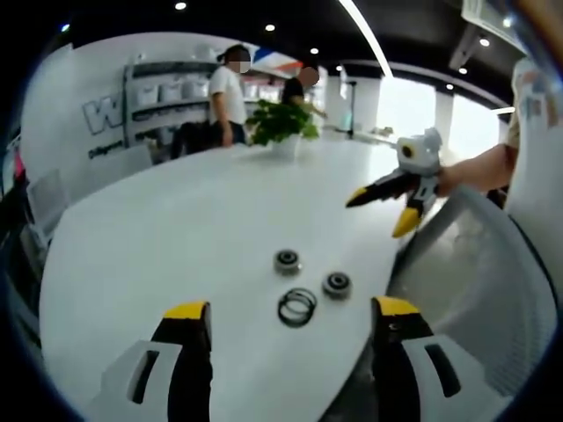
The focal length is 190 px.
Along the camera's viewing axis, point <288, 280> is 11 in out.
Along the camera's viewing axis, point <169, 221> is 16 in out.
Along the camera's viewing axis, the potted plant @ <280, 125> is 31 in out.
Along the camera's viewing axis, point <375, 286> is 10 in out.
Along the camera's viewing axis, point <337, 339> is 7 in out.
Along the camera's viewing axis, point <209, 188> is 23 in out.
